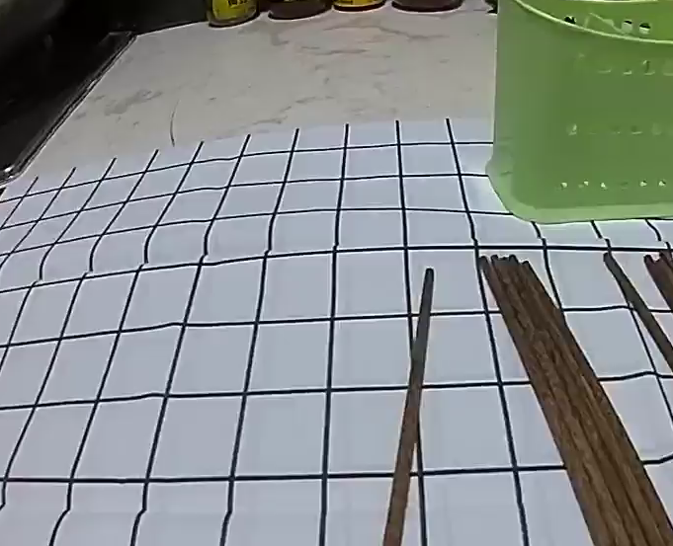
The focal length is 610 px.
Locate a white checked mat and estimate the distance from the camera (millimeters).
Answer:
(188,451), 257 millimeters

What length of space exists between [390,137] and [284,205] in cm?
11.7

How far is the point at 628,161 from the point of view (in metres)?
0.340

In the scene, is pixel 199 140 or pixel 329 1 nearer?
pixel 199 140

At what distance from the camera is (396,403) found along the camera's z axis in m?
0.267

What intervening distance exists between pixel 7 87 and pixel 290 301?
21.63 inches

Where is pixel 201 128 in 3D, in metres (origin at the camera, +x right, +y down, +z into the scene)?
(-0.119, -0.132, 0.526)

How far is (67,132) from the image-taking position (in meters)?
0.588

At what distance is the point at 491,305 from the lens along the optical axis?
1.014 feet

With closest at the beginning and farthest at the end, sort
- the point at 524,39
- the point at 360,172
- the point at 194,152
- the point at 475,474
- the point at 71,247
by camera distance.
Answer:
the point at 475,474 < the point at 524,39 < the point at 71,247 < the point at 360,172 < the point at 194,152

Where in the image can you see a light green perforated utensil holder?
(614,106)

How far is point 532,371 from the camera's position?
270 mm

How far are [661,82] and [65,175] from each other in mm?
459

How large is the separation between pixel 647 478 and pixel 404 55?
510mm

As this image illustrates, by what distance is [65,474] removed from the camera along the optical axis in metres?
0.255

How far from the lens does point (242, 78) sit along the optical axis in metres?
0.615

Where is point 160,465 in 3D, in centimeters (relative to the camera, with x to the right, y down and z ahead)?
(-8.0, 8.2, 25.4)

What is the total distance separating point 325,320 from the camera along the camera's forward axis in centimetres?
31.3

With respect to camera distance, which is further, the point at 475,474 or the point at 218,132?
the point at 218,132
